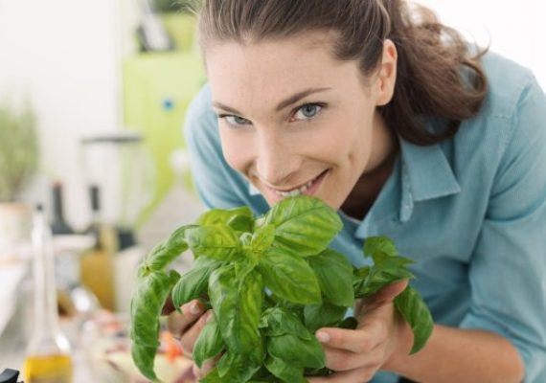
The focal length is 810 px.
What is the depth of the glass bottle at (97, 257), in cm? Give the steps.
Edges: (98, 187), (96, 296)
Actual size ≈ 33.7 cm
Size in pixels = √((98 - 96)² + (296 - 187)²) = 109 px
Distance from the camera = focal length · actual size / size in pixels = 810 · 33.7 / 109 = 250.4 cm
